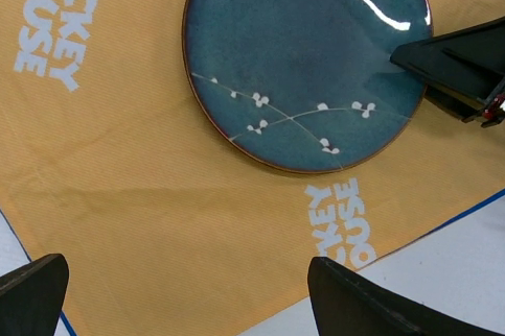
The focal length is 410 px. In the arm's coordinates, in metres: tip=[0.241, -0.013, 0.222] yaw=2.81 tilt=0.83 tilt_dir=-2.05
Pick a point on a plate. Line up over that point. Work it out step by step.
Plate: at (292, 40)
Where the gripper would land: (159, 220)
Error right in the image ≈ 0.112 m
Error up in the image ≈ 0.156 m
Image right, in the arm's axes = (cos(yaw), sin(yaw)) = (cos(2.81), sin(2.81)) = (-0.946, 0.326)
Image up, in the arm's axes = (-sin(yaw), cos(yaw)) = (-0.326, -0.946)
Move = error right × image right + error up × image up = 0.112 × (-0.946, 0.326) + 0.156 × (-0.326, -0.946) = (-0.157, -0.111) m
Target = tip + move = (0.241, -0.013) + (-0.157, -0.111) = (0.084, -0.124) m
Distance to move = √((-0.157)² + (-0.111)²) = 0.192 m
Lined up before moving (within 0.02 m)? 0.192 ≥ 0.02, so no
